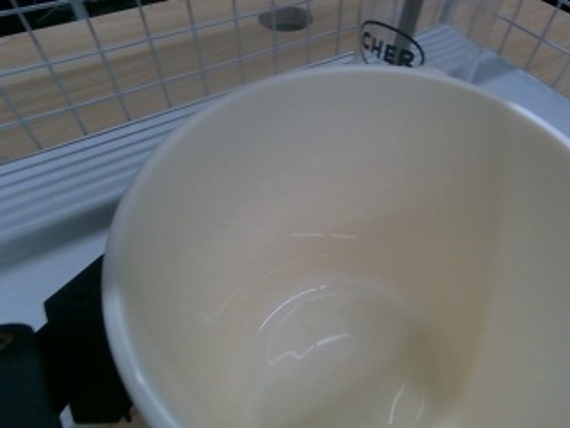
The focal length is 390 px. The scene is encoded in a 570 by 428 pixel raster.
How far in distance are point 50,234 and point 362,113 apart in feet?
0.54

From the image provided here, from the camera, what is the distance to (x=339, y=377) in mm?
116

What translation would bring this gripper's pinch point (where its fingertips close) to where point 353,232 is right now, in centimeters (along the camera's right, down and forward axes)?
(0.5, -0.1, 1.4)

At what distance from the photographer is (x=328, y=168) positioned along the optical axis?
0.11m

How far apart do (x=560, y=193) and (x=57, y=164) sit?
232 millimetres

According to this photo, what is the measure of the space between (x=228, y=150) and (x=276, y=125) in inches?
0.53

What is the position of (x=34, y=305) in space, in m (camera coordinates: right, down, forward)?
(-0.105, 0.039, 0.170)

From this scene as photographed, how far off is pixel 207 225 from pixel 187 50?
269mm

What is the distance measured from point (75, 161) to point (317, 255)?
161mm

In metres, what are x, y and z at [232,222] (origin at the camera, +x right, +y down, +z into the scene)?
(-0.013, 0.002, 0.100)

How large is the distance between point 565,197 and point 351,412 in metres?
0.08

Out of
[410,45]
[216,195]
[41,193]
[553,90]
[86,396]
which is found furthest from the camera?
[553,90]

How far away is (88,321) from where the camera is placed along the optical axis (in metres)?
0.07

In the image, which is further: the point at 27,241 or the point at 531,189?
the point at 27,241

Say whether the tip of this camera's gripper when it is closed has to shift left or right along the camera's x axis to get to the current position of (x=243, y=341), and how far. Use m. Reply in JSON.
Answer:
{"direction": "left", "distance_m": 0.030}

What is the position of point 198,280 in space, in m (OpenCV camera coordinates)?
(-0.020, 0.016, 0.093)

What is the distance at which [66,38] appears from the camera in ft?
1.08

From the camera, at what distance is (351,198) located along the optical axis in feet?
0.38

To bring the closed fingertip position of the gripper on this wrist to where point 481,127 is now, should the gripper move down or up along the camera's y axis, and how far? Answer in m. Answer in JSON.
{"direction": "up", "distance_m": 0.028}

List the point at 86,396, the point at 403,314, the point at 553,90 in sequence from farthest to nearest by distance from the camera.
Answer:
the point at 553,90 → the point at 403,314 → the point at 86,396

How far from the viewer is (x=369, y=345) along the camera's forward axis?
12.3 cm

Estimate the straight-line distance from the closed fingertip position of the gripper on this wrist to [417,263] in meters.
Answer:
0.03

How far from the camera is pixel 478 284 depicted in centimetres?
10.0

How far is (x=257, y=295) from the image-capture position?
0.12 m

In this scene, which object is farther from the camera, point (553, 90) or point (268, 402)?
point (553, 90)

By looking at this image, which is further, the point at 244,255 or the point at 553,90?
the point at 553,90

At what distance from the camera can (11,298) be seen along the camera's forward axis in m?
0.17
